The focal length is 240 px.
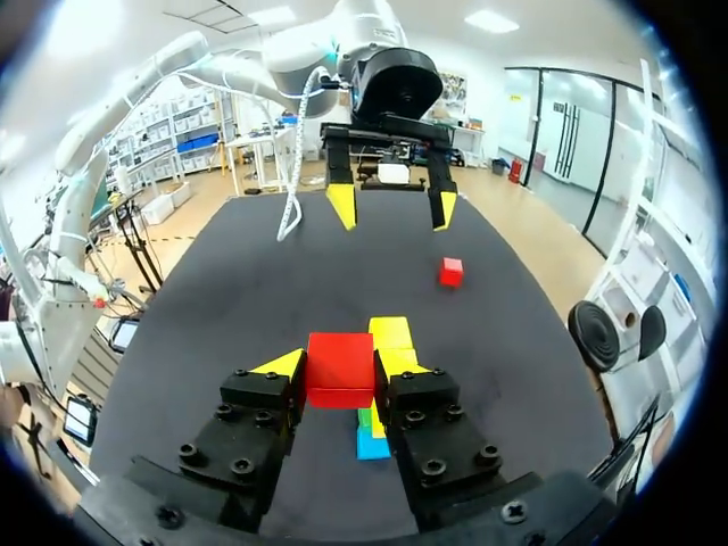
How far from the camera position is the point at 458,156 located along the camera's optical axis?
3.760m

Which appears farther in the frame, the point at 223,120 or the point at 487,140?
the point at 487,140

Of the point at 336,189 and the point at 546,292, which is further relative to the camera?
the point at 546,292

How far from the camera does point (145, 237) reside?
194.3 centimetres

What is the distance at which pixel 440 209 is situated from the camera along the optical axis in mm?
215

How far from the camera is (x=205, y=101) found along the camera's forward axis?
2949 mm

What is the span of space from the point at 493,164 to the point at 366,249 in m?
4.615

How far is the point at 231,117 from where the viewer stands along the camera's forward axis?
338.1cm

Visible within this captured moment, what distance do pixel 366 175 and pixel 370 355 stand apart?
3072 mm

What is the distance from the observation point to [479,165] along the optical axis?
12.810 feet

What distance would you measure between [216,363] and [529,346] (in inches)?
15.74

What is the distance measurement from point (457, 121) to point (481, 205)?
230.9cm

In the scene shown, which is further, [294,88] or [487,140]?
[487,140]

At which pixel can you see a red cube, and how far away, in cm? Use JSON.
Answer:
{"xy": [340, 369], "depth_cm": 9.1}

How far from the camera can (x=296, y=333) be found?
27.7cm

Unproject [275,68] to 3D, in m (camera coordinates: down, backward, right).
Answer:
(-0.280, -0.247, -0.103)

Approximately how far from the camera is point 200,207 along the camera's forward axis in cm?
245.8

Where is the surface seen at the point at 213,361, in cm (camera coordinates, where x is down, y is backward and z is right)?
(11.5, -23.7, -16.0)
